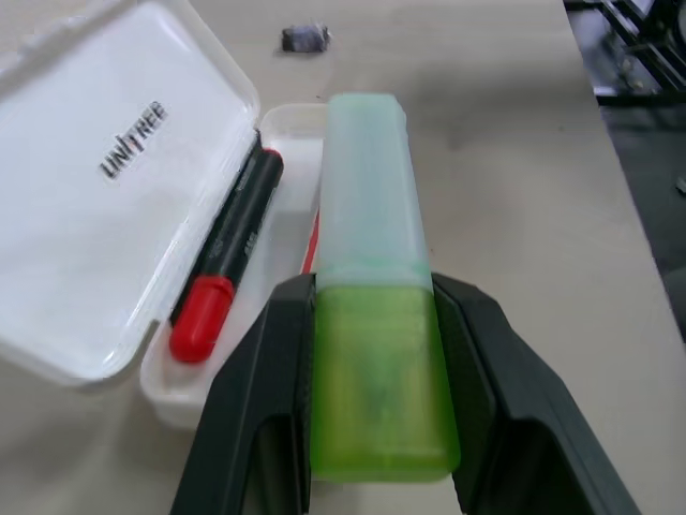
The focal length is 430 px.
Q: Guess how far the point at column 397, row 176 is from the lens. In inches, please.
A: 4.5 inches
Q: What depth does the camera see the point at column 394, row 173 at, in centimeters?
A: 11.5 centimeters
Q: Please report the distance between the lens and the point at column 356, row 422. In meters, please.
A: 0.074 meters
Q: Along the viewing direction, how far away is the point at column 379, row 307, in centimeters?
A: 8.6 centimeters
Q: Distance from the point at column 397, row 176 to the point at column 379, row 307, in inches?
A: 1.7 inches
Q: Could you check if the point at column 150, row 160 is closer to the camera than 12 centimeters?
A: nope
